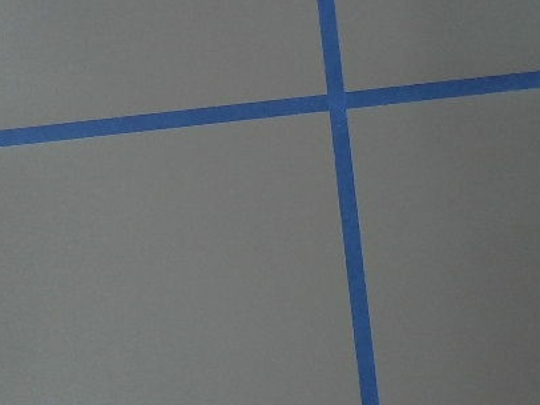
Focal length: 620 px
From where the picture was taken, the surface at (254, 369) is about 36.7 centimeters away.
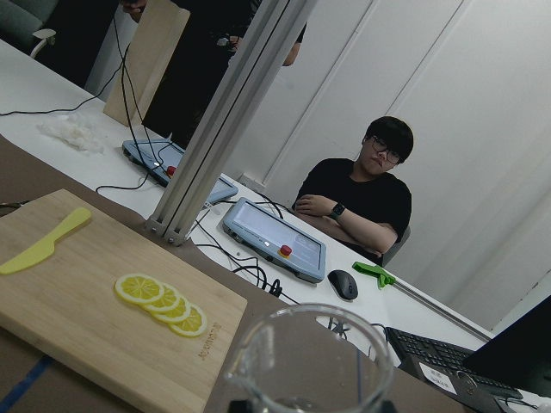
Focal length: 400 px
From where the picture was taken, the surface at (520, 38) is about 217.7 centimeters away.
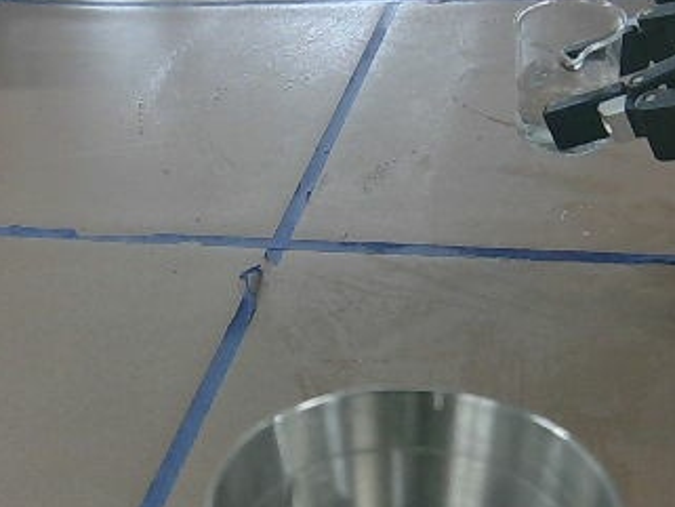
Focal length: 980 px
From where the picture was taken, the surface at (446, 360) is about 46.8 centimeters away.
